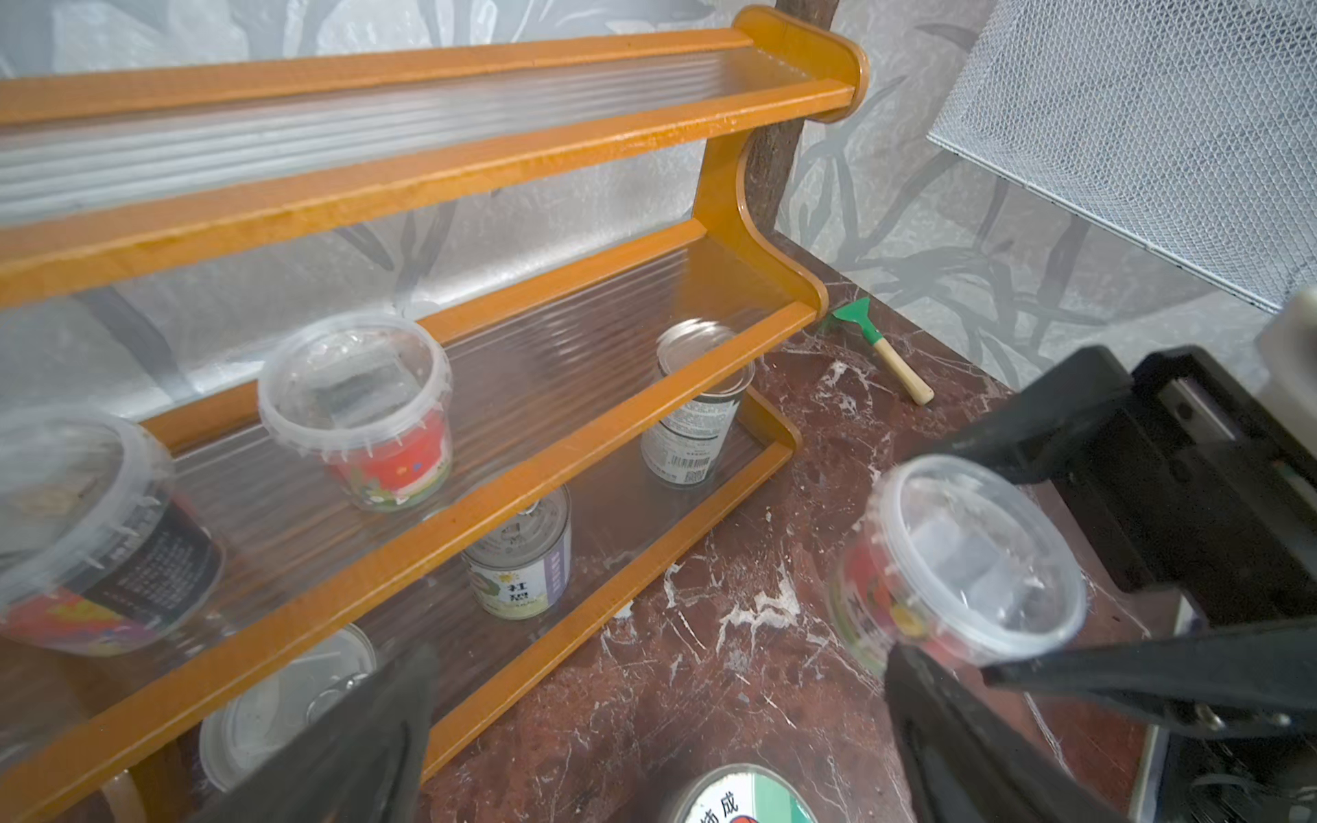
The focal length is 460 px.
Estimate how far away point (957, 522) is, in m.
0.170
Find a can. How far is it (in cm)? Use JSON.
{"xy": [518, 561], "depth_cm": 27.5}
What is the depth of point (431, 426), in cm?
19.9
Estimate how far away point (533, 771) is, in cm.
29.4
